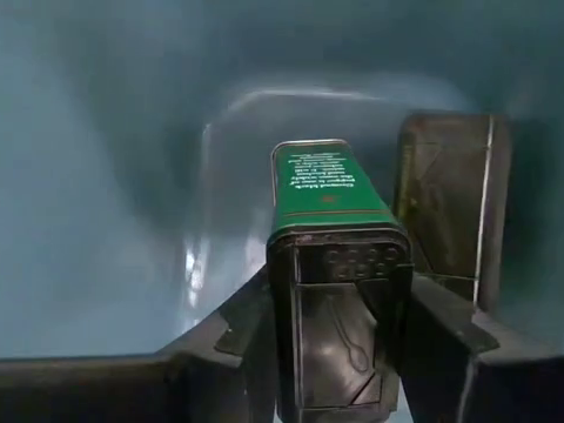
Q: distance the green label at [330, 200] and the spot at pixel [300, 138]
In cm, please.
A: 11.5 cm
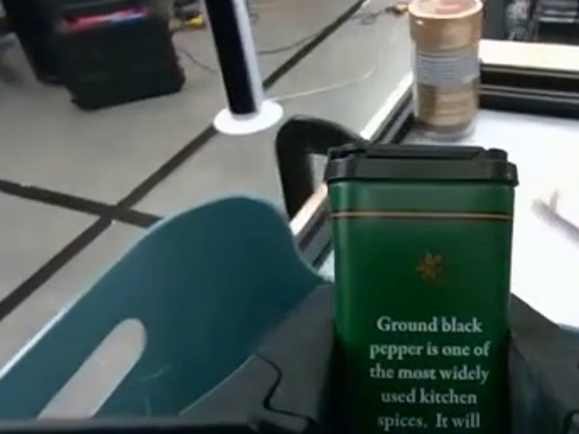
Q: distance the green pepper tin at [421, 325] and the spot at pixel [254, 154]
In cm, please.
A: 213.9 cm
